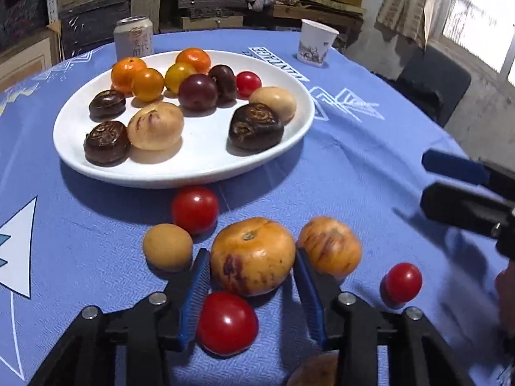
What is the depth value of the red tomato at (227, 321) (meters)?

Around 0.093 m.

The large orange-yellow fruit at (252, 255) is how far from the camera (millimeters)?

Around 103 mm.

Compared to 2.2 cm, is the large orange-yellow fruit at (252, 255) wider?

Yes.

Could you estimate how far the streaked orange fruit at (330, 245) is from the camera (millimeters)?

Around 118 mm.

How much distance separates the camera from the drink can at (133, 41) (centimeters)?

Around 26.2 cm.

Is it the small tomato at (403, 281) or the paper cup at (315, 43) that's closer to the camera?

The small tomato.

